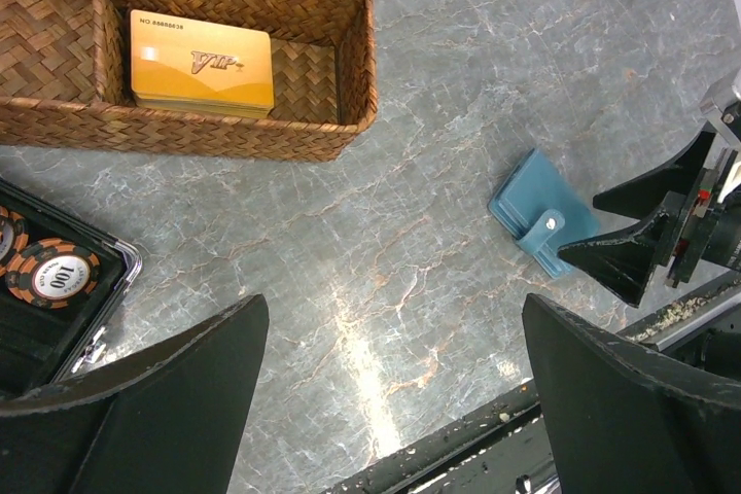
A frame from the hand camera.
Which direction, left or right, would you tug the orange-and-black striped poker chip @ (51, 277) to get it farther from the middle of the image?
left

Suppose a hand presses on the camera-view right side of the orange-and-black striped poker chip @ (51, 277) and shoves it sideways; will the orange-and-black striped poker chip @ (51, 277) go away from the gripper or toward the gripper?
away from the gripper

